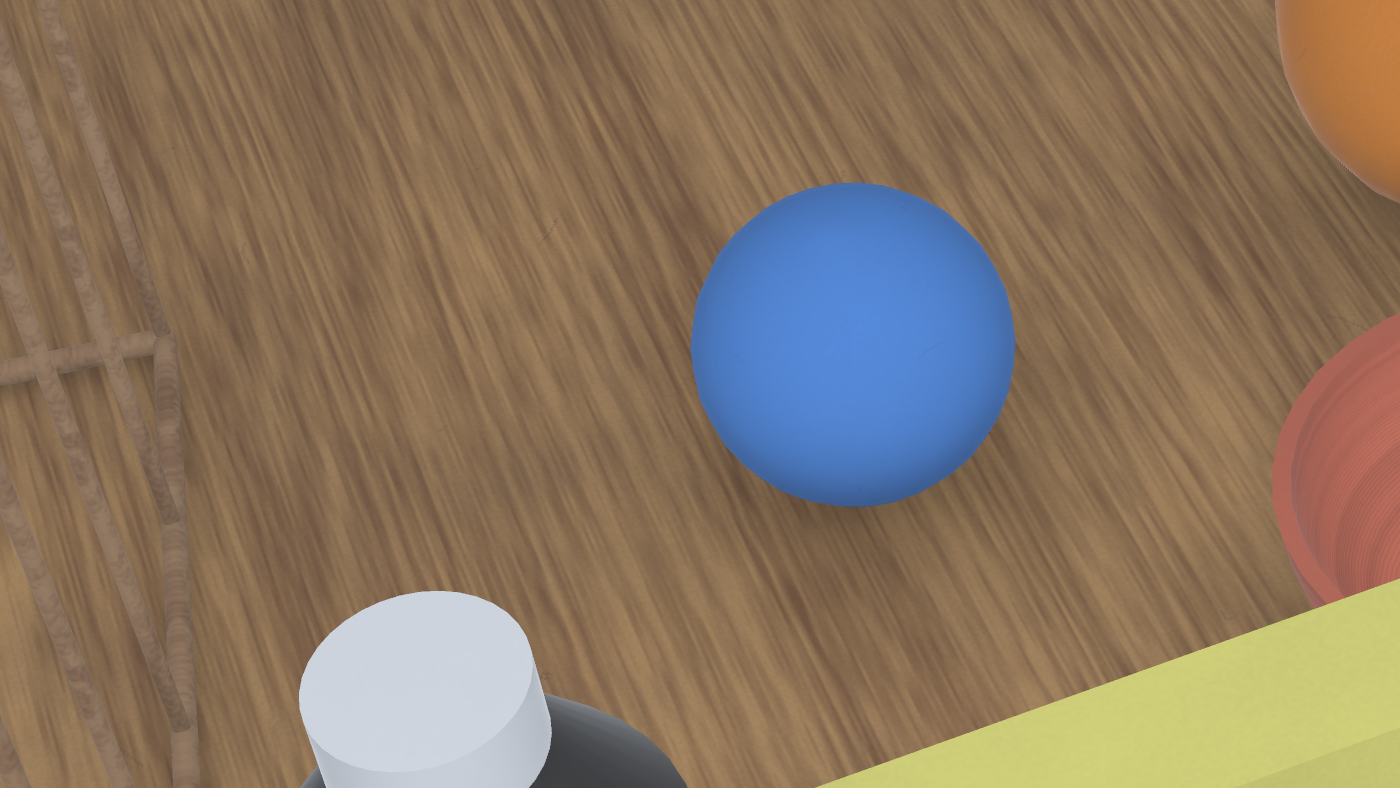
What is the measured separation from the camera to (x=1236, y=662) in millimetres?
442

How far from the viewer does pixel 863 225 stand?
0.646m

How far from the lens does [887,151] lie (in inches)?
29.17

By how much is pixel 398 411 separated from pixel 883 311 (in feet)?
0.370

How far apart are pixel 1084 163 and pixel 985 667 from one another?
12.4cm

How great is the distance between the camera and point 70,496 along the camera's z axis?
2.327 ft

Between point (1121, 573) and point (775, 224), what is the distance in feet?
0.270

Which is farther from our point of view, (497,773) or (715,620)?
(715,620)

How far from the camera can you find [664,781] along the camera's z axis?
520 millimetres

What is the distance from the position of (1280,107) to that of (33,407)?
0.239 metres

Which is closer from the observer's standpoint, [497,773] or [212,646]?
[497,773]

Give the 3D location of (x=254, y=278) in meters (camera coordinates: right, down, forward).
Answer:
(-0.084, -0.022, 0.744)

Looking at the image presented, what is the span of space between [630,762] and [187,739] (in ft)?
0.523

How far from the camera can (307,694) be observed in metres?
0.494

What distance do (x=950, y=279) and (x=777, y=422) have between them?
37 millimetres

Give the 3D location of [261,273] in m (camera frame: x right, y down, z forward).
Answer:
(-0.083, -0.023, 0.744)

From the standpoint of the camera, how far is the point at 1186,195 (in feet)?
2.360

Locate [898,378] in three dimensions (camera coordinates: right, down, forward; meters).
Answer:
(0.032, -0.003, 0.639)

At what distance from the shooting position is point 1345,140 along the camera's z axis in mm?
678

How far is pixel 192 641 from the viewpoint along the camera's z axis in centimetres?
67.4
